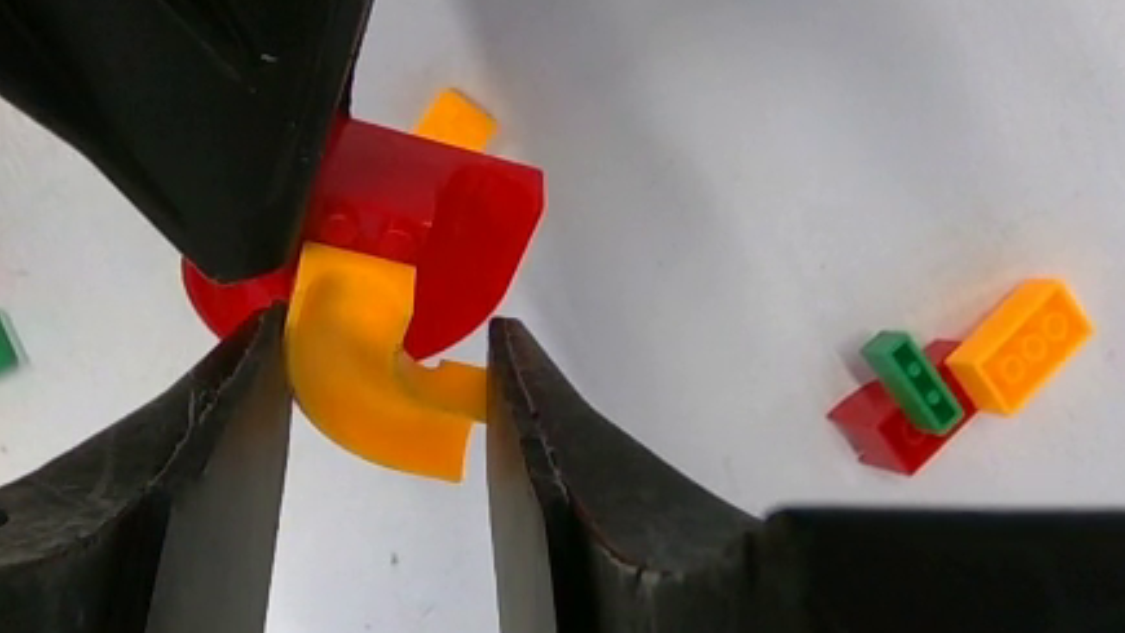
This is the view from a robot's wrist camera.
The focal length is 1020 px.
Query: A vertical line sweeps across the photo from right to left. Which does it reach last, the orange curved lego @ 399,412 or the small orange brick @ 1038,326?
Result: the orange curved lego
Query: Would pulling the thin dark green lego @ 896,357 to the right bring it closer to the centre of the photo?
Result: no
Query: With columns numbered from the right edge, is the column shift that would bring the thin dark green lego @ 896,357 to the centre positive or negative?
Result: positive
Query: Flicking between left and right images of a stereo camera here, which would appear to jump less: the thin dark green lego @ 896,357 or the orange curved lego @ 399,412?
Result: the thin dark green lego
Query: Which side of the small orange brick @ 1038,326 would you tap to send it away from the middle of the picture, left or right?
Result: left
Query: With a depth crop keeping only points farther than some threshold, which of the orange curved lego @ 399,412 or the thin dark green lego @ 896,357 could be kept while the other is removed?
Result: the thin dark green lego
